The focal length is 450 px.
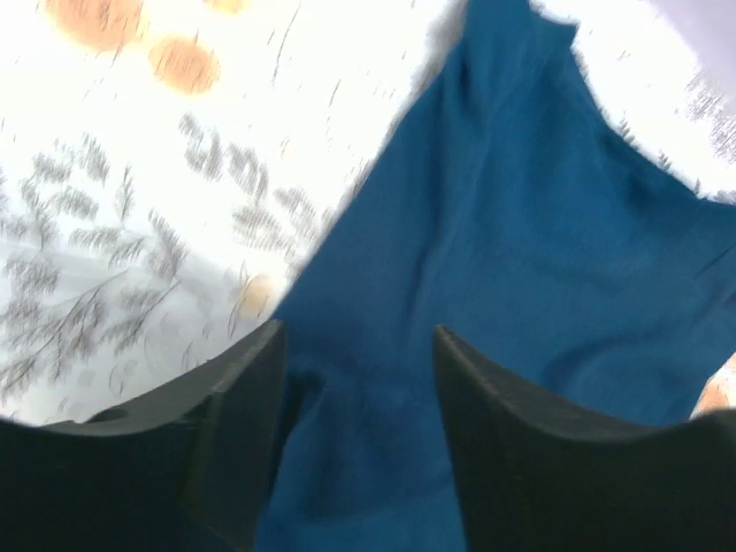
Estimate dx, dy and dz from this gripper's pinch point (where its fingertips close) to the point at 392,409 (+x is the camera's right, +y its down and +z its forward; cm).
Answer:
(1.7, 4.2, 5.9)

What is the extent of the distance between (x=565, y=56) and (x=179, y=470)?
280 mm

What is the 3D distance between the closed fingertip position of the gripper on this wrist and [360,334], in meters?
0.058

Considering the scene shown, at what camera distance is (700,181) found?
292 millimetres

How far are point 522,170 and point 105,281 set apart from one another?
20.6 centimetres

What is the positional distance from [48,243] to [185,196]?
55mm

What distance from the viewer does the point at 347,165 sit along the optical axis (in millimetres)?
217

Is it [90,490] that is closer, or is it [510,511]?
[90,490]

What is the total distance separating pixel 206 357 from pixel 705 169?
0.329 metres

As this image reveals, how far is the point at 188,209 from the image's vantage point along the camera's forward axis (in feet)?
0.635

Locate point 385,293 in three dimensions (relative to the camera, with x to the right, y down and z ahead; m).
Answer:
(0.013, 0.006, 0.212)

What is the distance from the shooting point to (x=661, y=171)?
0.252 metres

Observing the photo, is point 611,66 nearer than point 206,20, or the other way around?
point 206,20

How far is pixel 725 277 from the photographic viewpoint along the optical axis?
25.4 cm

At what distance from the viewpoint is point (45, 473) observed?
0.044 metres

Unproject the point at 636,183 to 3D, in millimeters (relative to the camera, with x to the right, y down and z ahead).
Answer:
(156, -55, 252)

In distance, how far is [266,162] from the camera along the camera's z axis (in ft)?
0.673

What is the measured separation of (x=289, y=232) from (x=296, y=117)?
55 mm

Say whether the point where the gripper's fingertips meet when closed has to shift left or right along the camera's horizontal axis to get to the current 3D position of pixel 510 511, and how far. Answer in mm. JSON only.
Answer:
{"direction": "right", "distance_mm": 26}

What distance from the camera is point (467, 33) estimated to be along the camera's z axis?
0.211m

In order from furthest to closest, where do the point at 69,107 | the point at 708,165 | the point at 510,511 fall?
the point at 708,165 > the point at 69,107 > the point at 510,511

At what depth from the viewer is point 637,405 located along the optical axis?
0.810ft

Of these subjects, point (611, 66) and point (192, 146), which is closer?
point (192, 146)

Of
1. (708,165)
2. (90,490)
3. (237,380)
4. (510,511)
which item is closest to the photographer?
(90,490)

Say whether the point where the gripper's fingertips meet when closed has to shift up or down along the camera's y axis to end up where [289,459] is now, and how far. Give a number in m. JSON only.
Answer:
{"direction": "down", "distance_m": 0.060}

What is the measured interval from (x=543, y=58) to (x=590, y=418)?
23.0 centimetres

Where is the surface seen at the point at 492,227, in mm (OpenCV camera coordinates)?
(69, -27, 233)
